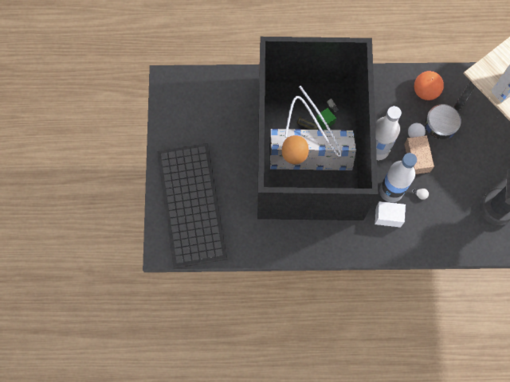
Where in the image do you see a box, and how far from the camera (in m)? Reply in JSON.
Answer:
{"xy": [421, 153], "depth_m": 1.835}

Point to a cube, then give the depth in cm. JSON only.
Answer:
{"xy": [327, 117], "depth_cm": 186.9}

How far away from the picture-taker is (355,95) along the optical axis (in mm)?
1911

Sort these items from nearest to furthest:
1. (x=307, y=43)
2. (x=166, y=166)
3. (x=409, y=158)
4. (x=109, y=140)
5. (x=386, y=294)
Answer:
(x=409, y=158), (x=307, y=43), (x=166, y=166), (x=386, y=294), (x=109, y=140)

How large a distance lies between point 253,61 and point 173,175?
1.073 metres

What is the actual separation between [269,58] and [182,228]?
46.2 centimetres

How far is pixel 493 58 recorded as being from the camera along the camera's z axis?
175.7 centimetres

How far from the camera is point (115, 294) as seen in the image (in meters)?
2.534

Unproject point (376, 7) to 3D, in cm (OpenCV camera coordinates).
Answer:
(46.7, -70.6, 286.9)

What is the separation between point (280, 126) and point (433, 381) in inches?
43.21

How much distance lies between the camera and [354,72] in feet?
6.159

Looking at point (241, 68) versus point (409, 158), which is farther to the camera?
point (241, 68)

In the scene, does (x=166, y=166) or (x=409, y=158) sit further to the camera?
(x=166, y=166)

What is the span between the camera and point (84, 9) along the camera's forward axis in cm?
286.2

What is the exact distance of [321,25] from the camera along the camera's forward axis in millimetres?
2846

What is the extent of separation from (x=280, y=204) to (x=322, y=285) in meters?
0.903

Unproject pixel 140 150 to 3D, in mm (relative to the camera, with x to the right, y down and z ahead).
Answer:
(-412, -145, 2690)

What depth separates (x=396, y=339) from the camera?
8.176 ft

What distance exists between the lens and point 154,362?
2466mm
